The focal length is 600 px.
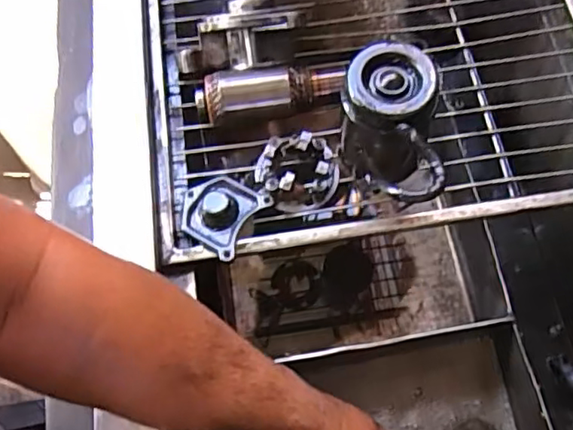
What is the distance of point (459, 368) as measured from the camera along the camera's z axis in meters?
0.61

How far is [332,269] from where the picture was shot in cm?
86.0

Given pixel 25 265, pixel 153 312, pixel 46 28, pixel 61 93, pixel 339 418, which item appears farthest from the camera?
pixel 46 28

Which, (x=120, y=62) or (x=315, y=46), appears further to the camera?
(x=120, y=62)

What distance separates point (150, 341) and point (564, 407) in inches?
18.36

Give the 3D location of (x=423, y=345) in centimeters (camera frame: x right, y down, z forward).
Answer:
(13.9, 13.0, 61.3)

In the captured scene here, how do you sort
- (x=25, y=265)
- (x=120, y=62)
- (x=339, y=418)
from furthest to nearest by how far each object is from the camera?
(x=120, y=62)
(x=339, y=418)
(x=25, y=265)

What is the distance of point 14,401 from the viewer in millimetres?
628

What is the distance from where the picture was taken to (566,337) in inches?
25.99

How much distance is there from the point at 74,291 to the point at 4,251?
0.155 ft

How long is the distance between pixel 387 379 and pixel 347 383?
0.04 meters

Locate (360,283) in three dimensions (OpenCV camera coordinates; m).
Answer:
(0.105, 0.096, 0.855)

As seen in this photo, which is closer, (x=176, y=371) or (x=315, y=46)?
(x=176, y=371)

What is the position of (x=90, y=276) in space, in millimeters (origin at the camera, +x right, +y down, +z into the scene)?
(-114, 35, 354)

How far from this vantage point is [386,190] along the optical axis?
0.42 m

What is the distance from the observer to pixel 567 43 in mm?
568

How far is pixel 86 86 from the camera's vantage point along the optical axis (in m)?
0.56

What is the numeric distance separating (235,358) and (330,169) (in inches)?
7.28

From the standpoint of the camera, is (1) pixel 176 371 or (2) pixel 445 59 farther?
(2) pixel 445 59

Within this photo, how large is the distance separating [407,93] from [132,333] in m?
0.25

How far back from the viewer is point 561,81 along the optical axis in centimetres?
55.5

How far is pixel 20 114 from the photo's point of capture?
1.39 m

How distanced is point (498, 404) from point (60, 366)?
42.3 centimetres
